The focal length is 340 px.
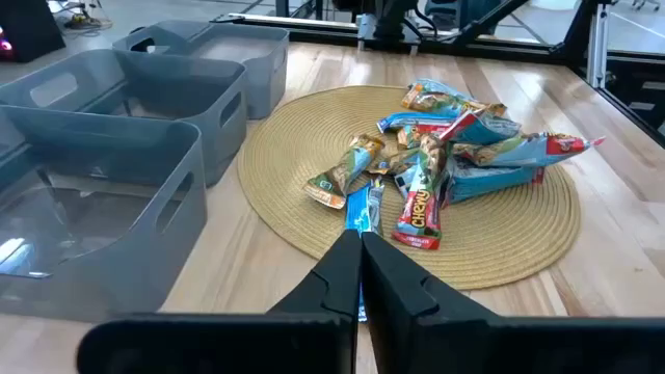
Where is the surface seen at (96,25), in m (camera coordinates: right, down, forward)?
(-2.453, -1.688, 3.414)

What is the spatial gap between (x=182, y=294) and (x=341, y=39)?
0.629 meters

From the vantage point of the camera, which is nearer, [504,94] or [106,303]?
[106,303]

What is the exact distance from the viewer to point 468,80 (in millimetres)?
584

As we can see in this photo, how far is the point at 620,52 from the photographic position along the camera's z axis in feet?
2.160

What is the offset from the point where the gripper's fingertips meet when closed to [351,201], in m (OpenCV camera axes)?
(0.005, -0.009, 0.200)

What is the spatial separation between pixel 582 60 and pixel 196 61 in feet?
2.277

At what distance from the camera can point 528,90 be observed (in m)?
0.562

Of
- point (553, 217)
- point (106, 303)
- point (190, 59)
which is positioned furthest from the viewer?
point (190, 59)

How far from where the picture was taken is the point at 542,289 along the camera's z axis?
0.840ft

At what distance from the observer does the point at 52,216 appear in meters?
0.294

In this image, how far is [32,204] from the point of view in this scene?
30.4 centimetres

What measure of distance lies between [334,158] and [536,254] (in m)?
0.218

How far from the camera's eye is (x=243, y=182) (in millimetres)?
343

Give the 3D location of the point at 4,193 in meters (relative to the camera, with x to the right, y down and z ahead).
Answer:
(-0.306, 0.004, 0.308)

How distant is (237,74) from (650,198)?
0.474m

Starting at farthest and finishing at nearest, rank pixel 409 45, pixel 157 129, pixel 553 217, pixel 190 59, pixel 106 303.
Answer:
pixel 409 45 → pixel 190 59 → pixel 553 217 → pixel 157 129 → pixel 106 303

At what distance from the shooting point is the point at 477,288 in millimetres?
254

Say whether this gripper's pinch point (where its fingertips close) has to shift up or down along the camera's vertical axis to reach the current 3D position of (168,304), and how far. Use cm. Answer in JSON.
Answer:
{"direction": "down", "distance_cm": 6.2}

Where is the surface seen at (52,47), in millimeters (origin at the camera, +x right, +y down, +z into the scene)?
(-2643, -1333, 3112)

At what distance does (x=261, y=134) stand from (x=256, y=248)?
183 mm

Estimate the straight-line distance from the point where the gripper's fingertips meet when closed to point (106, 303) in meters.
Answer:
0.179

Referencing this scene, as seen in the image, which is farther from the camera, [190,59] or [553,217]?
[190,59]

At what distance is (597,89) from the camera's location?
0.580 m

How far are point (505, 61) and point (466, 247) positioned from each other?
0.545m

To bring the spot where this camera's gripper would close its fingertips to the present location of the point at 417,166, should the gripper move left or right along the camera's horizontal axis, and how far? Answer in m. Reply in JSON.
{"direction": "right", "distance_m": 0.070}

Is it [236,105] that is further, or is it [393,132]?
[393,132]
